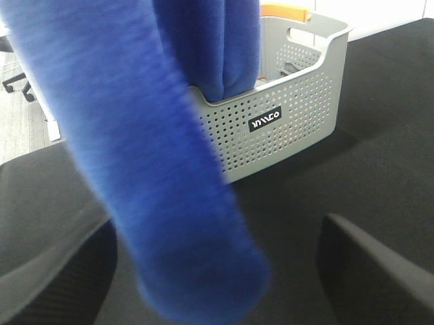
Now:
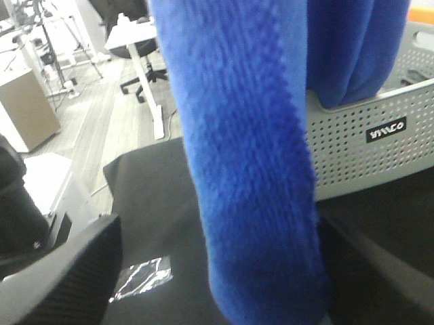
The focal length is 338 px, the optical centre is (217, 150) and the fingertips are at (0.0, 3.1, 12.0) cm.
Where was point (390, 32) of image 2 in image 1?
[248, 35]
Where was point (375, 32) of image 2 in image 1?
[234, 36]
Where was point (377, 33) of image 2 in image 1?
[236, 36]
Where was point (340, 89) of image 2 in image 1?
[218, 85]
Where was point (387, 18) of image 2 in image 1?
[242, 23]
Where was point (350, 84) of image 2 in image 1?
[225, 81]
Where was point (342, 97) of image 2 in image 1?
[223, 92]
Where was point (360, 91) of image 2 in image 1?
[237, 86]
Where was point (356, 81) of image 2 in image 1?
[229, 78]
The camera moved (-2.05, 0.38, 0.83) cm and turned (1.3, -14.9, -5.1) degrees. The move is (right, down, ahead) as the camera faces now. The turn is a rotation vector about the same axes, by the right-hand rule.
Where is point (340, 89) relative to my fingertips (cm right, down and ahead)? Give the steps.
Same point in image 1: (218, 85)
Lens distortion: small, but the shift is too small to rely on once the turn is undone
Depth by eye ≈ 31.3 cm
Right of the camera = (x - centre x) · depth / focal length = (340 - 217) · 31.3 / 338 = 11.4 cm
Down from the camera = (y - centre y) · depth / focal length = (89 - 150) · 31.3 / 338 = -5.6 cm
Offset = (right, down, depth) - fingertips = (11.4, -5.6, 31.3) - (0.0, 3.1, 12.0) = (11.4, -8.7, 19.3) cm
Would closing now pinch that exact spot? no
